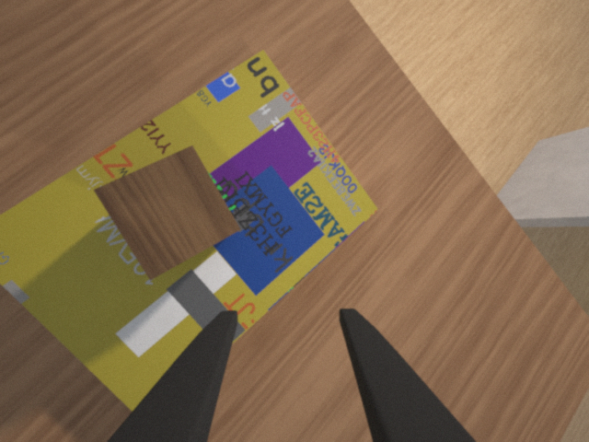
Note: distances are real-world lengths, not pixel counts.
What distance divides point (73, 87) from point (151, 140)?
0.06 meters

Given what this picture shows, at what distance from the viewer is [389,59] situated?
0.22 metres

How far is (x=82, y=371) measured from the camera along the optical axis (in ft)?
0.51

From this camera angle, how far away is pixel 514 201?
1133mm

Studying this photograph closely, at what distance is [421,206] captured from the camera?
0.22 meters

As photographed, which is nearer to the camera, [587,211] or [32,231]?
[32,231]

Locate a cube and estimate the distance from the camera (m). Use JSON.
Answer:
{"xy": [167, 211], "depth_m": 0.112}

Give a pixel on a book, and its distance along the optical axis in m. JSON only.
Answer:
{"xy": [241, 273], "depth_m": 0.160}

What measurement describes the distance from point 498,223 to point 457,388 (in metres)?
0.14

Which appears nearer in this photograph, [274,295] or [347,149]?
[274,295]

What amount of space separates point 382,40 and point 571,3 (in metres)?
1.20

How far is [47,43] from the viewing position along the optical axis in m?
0.15

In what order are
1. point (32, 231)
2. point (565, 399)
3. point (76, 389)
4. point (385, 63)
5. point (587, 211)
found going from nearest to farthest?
point (32, 231)
point (76, 389)
point (385, 63)
point (565, 399)
point (587, 211)

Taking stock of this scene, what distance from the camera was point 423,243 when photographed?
0.22 meters

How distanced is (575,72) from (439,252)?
77.03 inches

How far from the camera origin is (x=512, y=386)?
0.789ft

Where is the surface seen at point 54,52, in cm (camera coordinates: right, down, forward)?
(-13.4, -9.4, 15.5)

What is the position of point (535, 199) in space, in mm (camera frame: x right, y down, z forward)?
(920, -83, 1061)

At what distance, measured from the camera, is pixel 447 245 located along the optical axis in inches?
8.91
